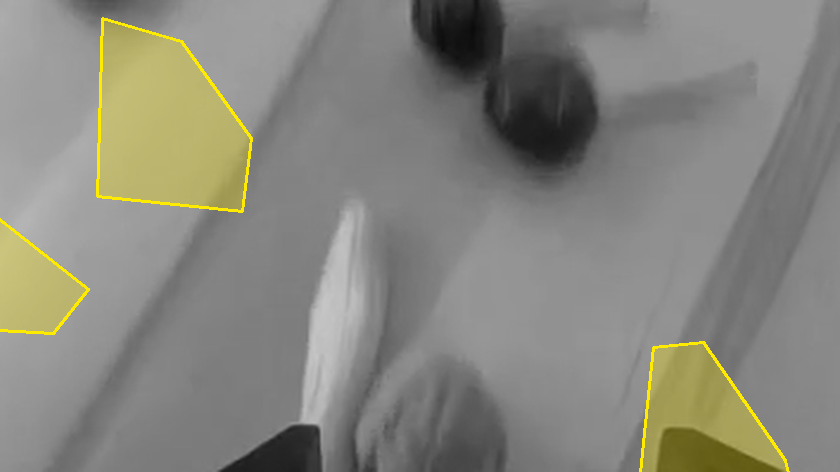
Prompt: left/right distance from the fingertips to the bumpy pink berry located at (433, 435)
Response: left: 0.3 inches

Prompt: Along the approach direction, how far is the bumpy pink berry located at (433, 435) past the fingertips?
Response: 0.6 inches

